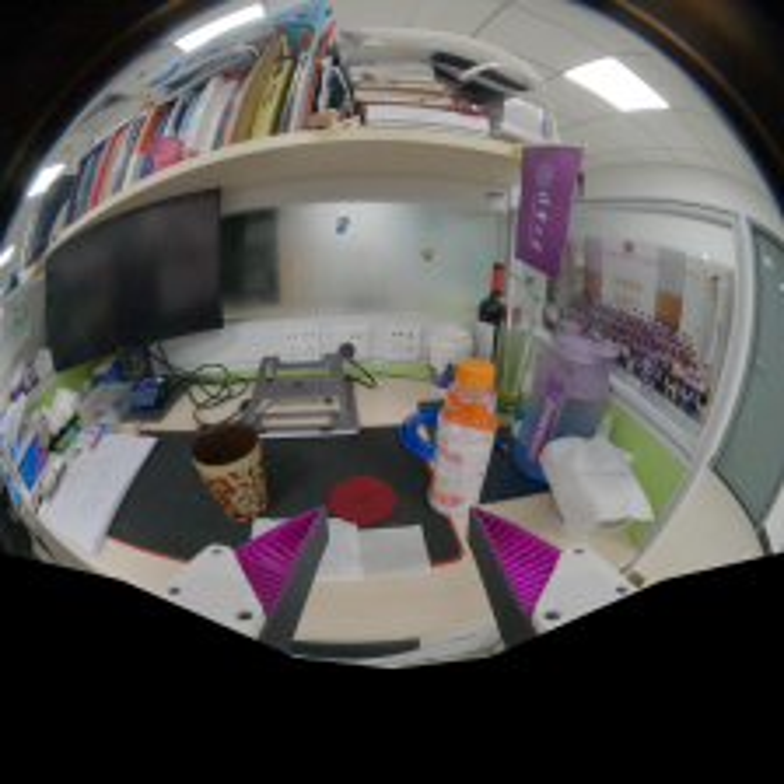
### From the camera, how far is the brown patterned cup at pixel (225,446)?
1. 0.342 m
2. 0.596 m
1.

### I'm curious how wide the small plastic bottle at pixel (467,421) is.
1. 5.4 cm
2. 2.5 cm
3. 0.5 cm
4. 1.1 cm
1.

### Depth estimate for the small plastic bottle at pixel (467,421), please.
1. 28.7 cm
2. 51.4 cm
1.

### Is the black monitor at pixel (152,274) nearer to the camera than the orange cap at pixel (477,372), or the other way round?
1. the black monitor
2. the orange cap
2.

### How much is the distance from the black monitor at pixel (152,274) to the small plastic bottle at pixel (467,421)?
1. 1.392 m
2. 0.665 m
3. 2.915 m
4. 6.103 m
2.

